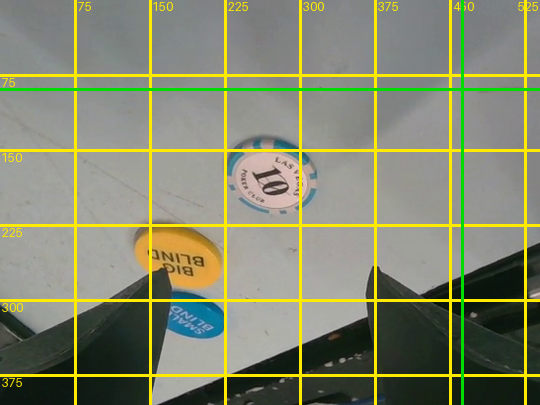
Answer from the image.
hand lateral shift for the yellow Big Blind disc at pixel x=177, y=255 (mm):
50 left
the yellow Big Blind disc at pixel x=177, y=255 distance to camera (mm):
231
